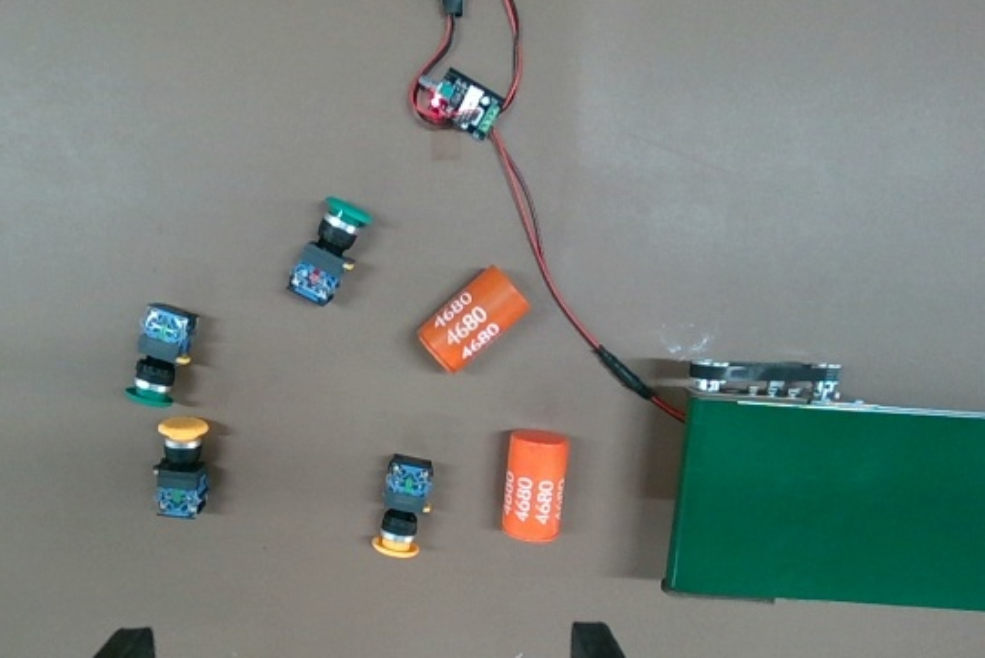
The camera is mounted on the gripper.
Check the length of the orange printed cylinder located at <485, 310>.
a. 3.1 inches
b. 4.7 inches
a. 3.1 inches

the orange printed cylinder located at <485, 310>, width
a. 3.8 inches
b. 1.7 inches
b. 1.7 inches

Where along the depth axis is the orange printed cylinder located at <485, 310>, counting from the camera?
a. 42.2 inches
b. 20.7 inches
b. 20.7 inches

